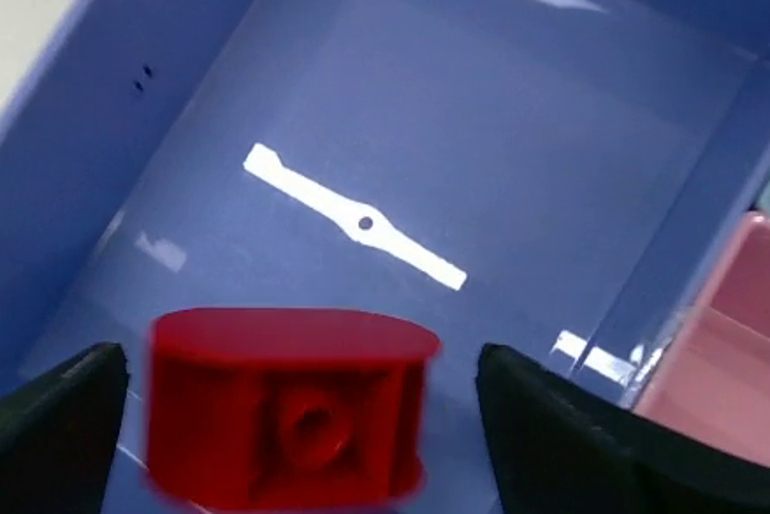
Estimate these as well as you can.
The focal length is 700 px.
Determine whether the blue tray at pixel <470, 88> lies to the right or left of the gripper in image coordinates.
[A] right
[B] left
[A]
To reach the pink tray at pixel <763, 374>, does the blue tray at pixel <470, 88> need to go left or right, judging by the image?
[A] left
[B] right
[B]
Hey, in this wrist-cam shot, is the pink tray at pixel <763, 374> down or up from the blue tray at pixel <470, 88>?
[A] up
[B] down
[B]
